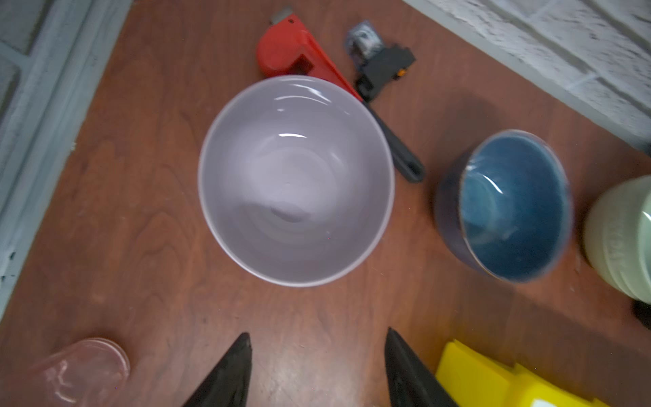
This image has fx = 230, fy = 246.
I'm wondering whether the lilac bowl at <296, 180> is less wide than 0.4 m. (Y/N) Y
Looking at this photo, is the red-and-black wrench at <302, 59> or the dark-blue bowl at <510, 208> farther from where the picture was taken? The dark-blue bowl is the farther one.
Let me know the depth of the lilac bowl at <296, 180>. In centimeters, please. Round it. Roughly 24 cm from the viewpoint.
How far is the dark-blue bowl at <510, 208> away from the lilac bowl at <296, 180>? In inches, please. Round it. Just about 11 in.
